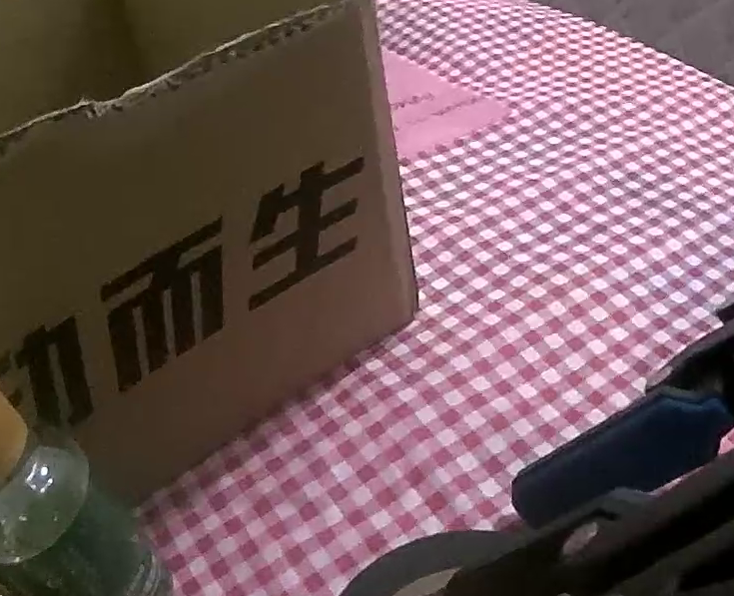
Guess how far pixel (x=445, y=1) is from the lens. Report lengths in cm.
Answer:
Approximately 42.1 centimeters.
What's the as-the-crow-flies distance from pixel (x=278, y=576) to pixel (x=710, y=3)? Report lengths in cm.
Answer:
Roughly 59.2 centimeters in a straight line.
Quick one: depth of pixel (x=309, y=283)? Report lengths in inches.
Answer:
Its depth is about 7.5 inches.
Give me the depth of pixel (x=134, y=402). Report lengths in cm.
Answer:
Estimated at 17.5 centimeters.
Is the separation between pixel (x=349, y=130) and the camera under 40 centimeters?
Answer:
Yes.
